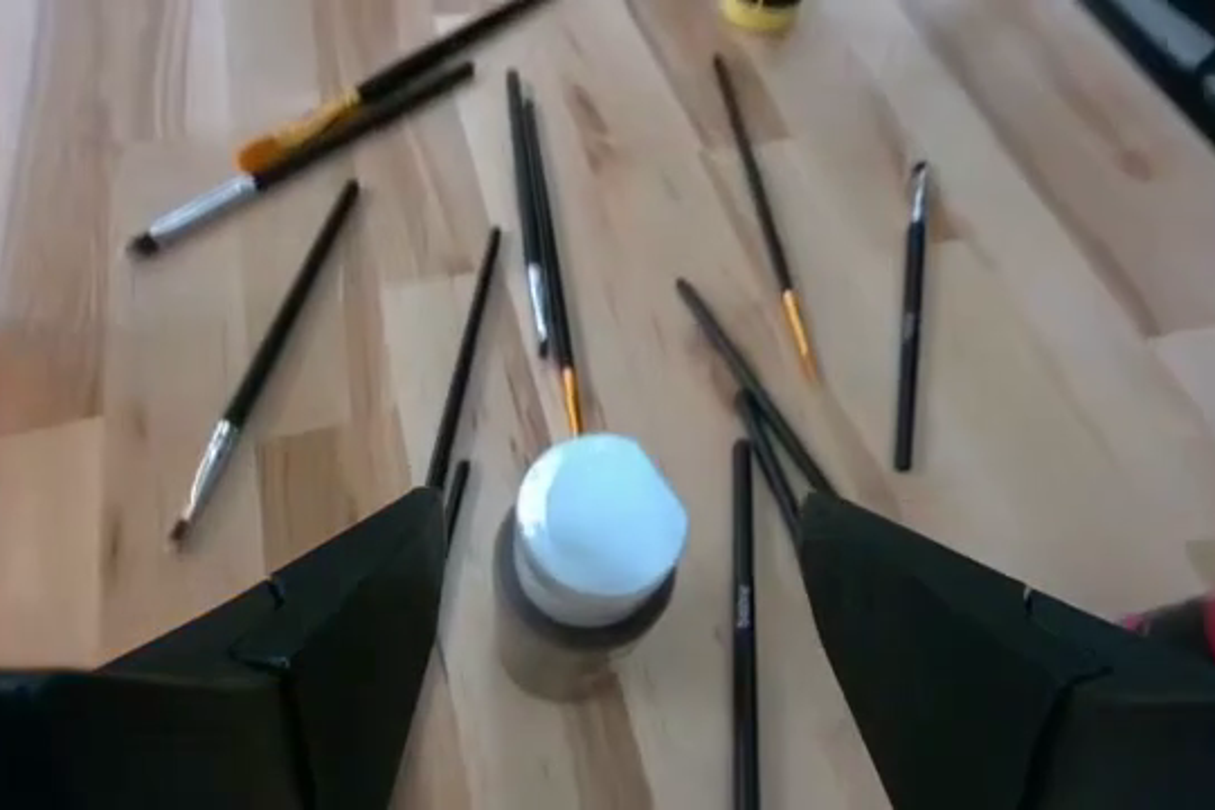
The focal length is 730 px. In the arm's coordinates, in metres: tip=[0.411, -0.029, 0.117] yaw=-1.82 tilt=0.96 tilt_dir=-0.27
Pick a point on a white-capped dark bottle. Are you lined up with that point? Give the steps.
White-capped dark bottle: at (592, 552)
Where the gripper would land if lowered vertically: (626, 542)
Offset right in the picture ≈ -0.005 m
Offset up in the picture ≈ -0.001 m
Picture right, in the arm's axes = (cos(yaw), sin(yaw)) = (cos(-1.82), sin(-1.82)) = (-0.247, -0.969)
Picture up, in the arm's axes = (-sin(yaw), cos(yaw)) = (0.969, -0.247)
Move = offset right × picture right + offset up × picture up = -0.005 × (-0.247, -0.969) + (-0.001) × (0.969, -0.247) = (0.000, 0.005) m
Goal = tip + move = (0.411, -0.029) + (0.000, 0.005) = (0.411, -0.024) m
Length of the move = √(0.000² + 0.005²) = 0.005 m
Lined up (within 0.02 m)? 0.005 < 0.02, so yes
